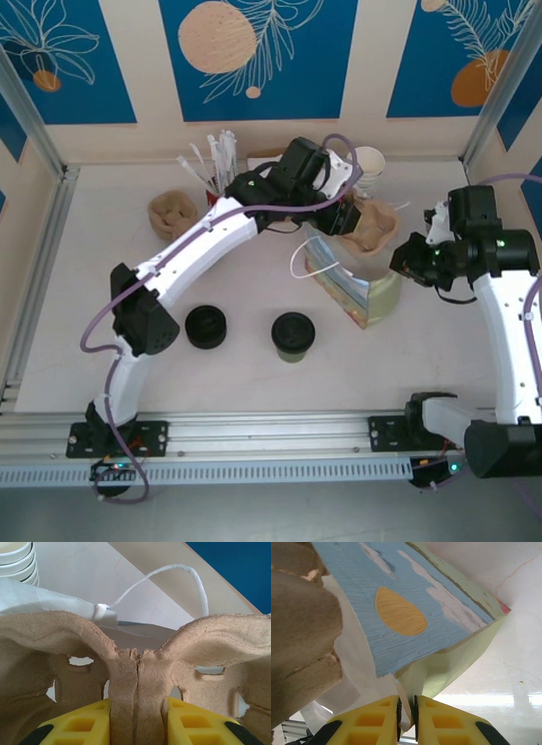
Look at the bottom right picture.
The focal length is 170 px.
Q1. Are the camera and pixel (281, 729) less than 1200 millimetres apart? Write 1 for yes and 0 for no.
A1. 1

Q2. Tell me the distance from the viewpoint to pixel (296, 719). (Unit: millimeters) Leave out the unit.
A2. 671

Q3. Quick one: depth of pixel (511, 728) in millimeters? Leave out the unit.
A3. 289

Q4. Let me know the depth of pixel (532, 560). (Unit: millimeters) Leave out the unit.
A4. 248

